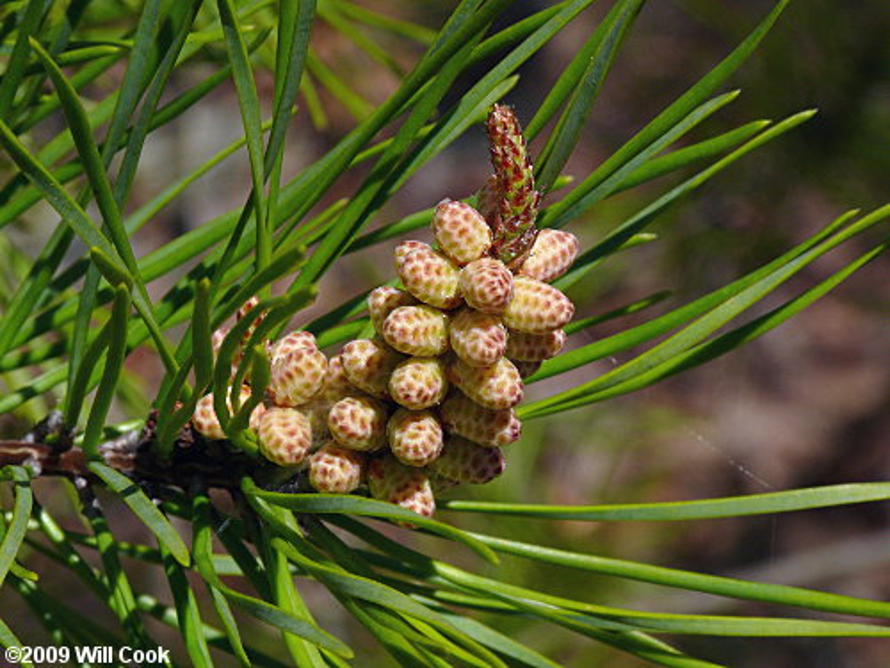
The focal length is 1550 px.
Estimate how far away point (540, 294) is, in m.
0.14
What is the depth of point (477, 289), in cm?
13.9
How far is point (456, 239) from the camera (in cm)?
14.5
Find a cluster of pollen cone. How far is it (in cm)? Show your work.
Location: (428, 351)
Edges: (314, 487), (538, 195)
Size in the image = √((538 - 314)² + (487 - 195)²) = 368 px
True size ≈ 3.5 cm
Distance from the camera = focal length × true size / size in the image = 1550 × 3.5 / 368 = 14.7 cm
